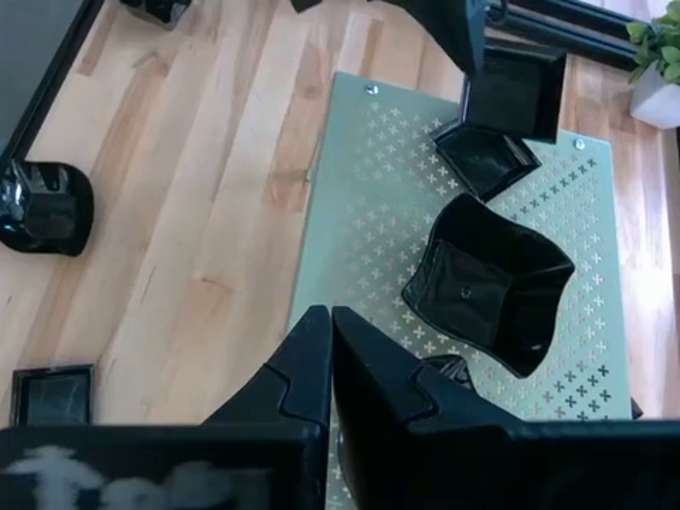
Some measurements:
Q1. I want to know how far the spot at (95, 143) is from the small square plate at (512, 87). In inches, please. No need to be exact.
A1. They're about 15 inches apart.

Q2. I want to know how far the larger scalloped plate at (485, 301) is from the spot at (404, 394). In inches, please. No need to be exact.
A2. They're about 10 inches apart.

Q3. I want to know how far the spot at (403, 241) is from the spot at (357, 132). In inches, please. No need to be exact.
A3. They're about 3 inches apart.

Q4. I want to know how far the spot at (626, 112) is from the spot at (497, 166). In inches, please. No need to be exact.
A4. They're about 16 inches apart.

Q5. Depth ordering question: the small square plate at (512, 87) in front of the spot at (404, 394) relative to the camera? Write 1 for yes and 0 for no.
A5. 0

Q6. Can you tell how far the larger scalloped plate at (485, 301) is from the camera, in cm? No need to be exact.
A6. 31 centimeters.

